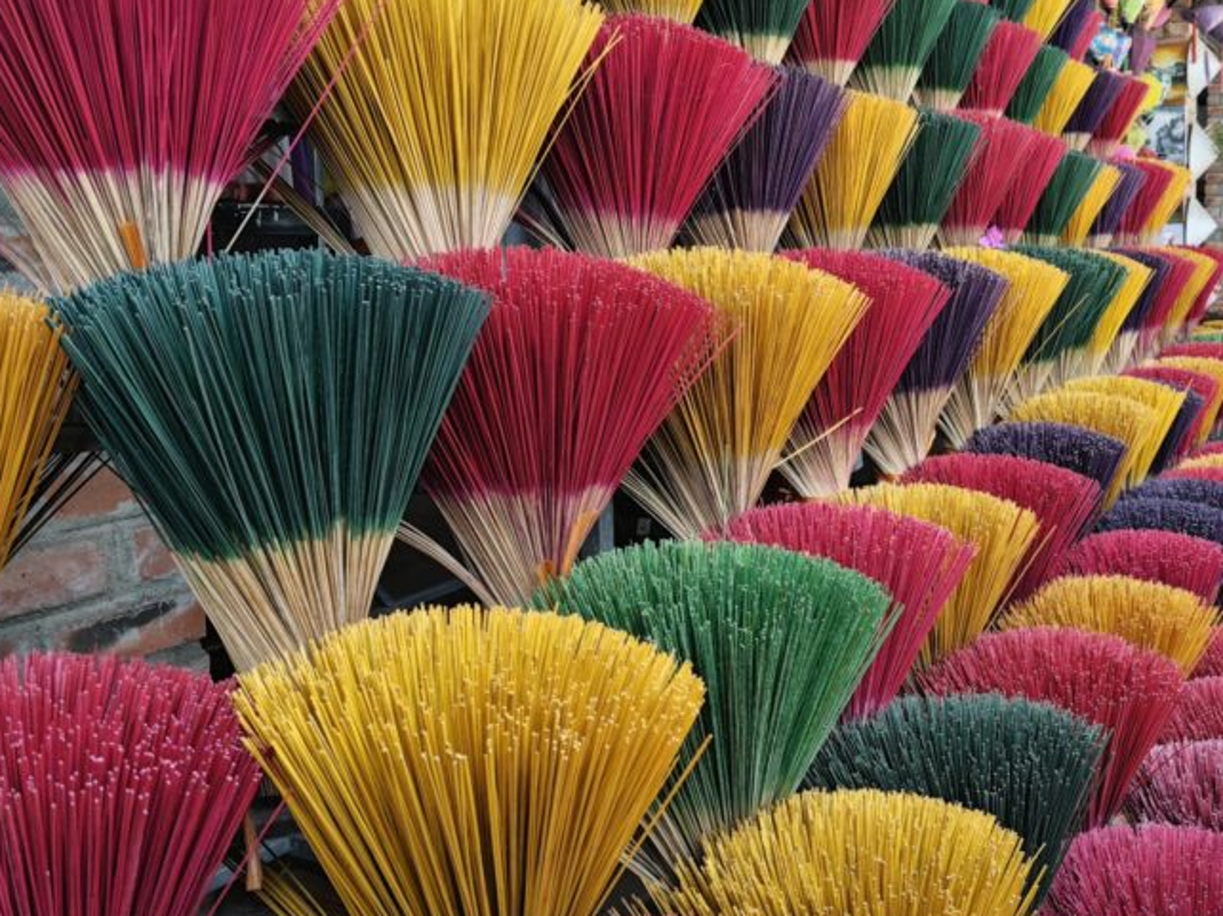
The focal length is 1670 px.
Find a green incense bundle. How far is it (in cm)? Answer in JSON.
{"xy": [273, 421], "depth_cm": 121.7}
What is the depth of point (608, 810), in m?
1.209
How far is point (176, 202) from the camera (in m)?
1.315
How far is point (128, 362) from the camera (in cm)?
116.2
